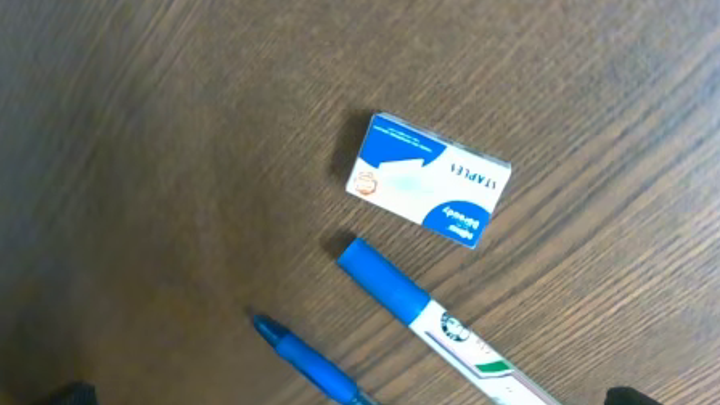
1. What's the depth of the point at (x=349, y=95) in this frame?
0.203 m
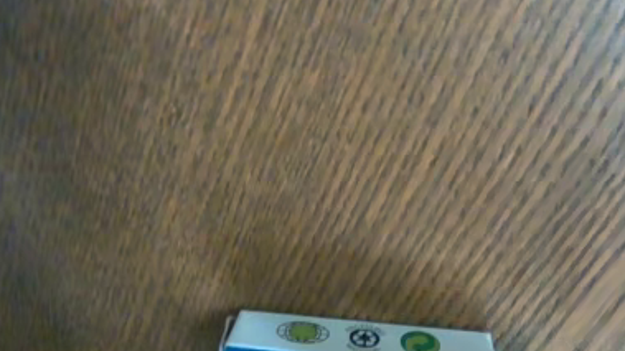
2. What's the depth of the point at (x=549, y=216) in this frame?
0.095 m
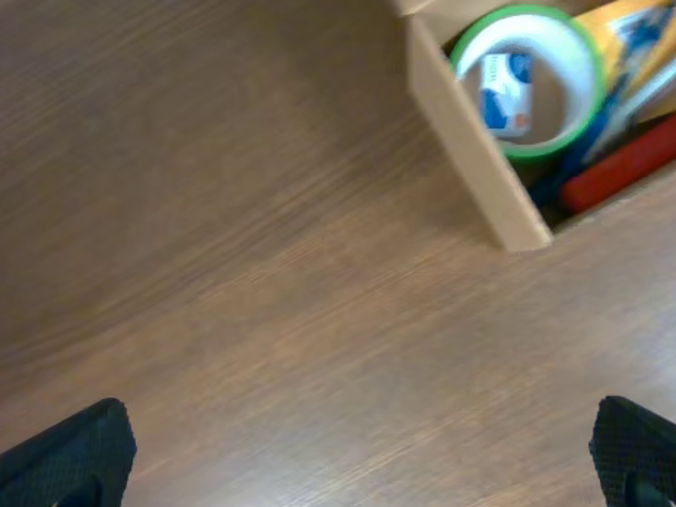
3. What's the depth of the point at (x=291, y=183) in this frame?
0.344 m
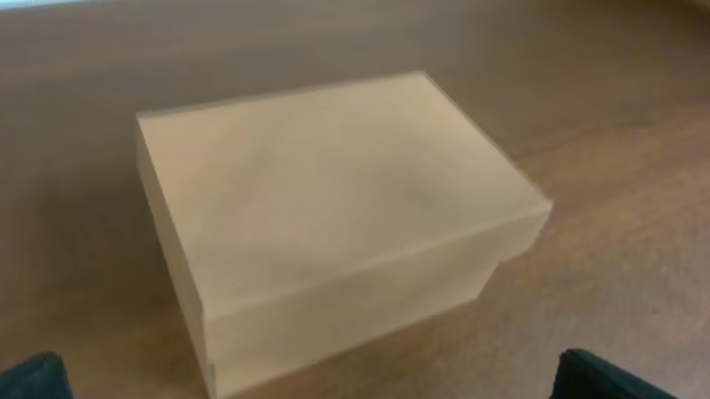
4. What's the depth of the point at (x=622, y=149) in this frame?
0.520 m
